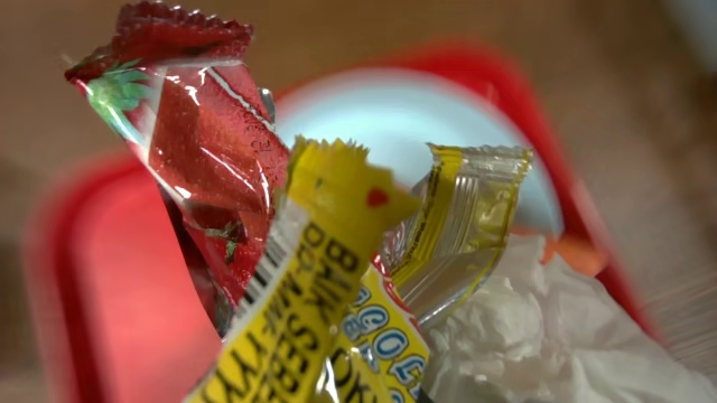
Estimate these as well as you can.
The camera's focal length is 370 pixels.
### What is the depth value of the spot at (x=380, y=78)?
Approximately 0.212 m

### The spot at (x=110, y=277) — depth?
Approximately 0.196 m

### How far into the scene is the spot at (x=67, y=110), counting from the camera?
Approximately 0.215 m

### Work out how far the spot at (x=623, y=41) is from the camera's viewpoint.
Approximately 0.222 m

### Give me the direct distance from the spot at (x=683, y=46) to the spot at (x=623, y=41).
Approximately 0.037 m

### How far from the camera would you say the spot at (x=640, y=228) is?
Approximately 0.202 m

### How far does the camera sit from the spot at (x=683, y=46)?
Approximately 0.222 m

### How far away does the spot at (x=343, y=122) sit from the point where this was shot?
Approximately 0.205 m

